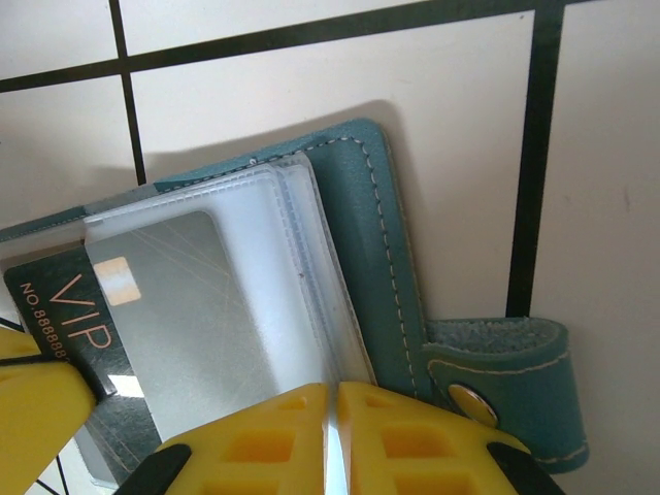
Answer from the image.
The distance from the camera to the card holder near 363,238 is 8.0 cm.
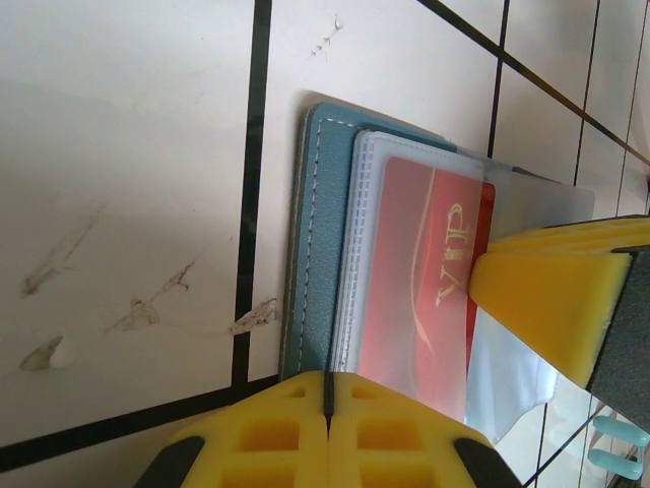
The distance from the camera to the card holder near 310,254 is 8.8 cm.
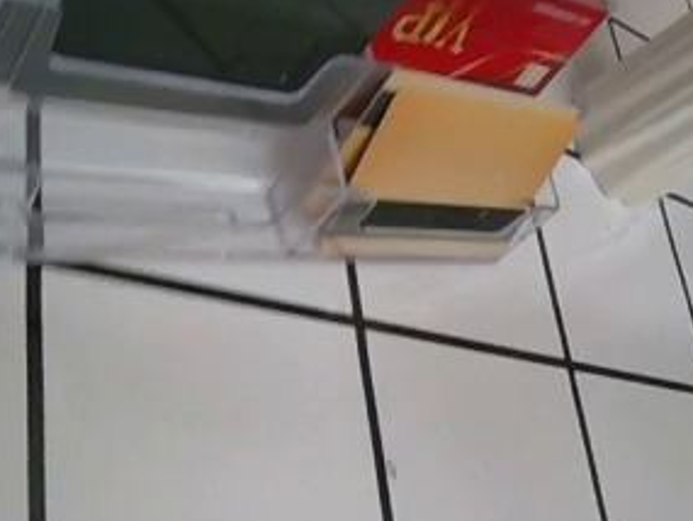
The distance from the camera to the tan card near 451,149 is 28.3 cm.
